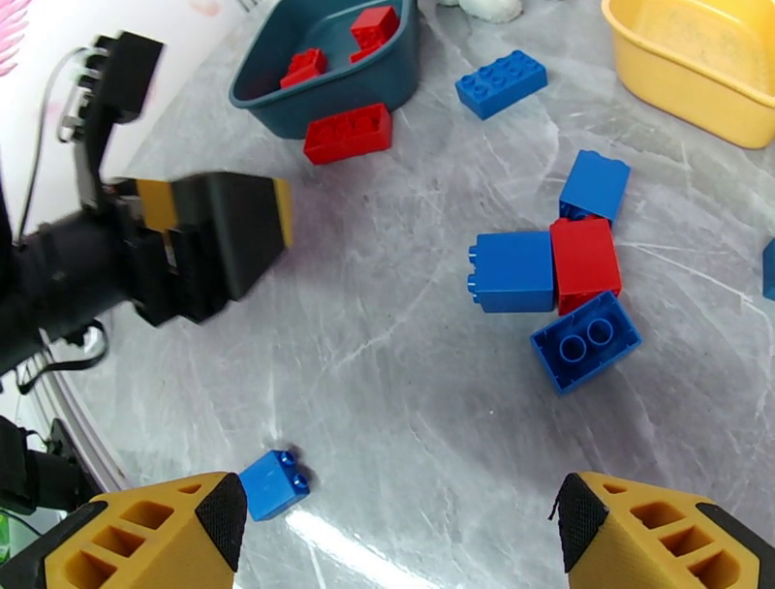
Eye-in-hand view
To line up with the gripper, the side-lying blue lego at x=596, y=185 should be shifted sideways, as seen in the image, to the left.
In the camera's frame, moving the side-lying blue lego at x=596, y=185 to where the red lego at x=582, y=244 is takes 1.5cm left, 3.3cm down and 0.8cm back.
